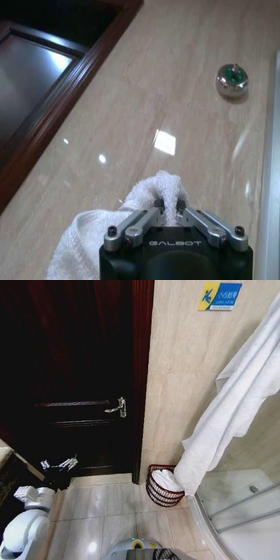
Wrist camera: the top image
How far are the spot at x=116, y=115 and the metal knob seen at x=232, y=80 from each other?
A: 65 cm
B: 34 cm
B: 34 cm

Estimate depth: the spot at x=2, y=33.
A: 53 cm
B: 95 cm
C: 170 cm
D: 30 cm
B: 95 cm

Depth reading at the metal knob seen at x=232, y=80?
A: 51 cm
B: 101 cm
A: 51 cm

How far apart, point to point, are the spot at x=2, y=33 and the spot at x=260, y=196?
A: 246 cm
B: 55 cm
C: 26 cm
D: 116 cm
D: 116 cm

